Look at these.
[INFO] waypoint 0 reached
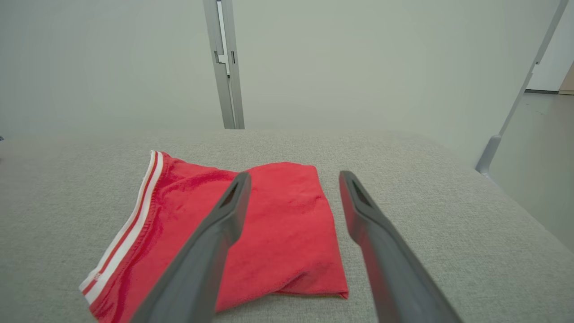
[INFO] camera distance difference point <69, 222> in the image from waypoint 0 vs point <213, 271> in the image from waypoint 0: 18 cm.
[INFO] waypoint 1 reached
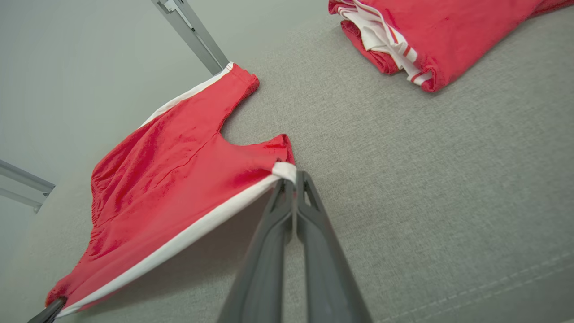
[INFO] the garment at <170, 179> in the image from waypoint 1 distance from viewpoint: 27 cm.
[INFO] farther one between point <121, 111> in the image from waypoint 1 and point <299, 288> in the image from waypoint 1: Point <121, 111> in the image from waypoint 1.
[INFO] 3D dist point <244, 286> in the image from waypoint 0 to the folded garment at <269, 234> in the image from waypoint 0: 5 cm.
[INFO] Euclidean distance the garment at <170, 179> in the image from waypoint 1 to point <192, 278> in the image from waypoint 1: 12 cm.
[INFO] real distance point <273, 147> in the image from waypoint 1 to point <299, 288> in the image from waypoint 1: 13 cm.
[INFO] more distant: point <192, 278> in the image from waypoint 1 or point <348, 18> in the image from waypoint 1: Point <348, 18> in the image from waypoint 1.
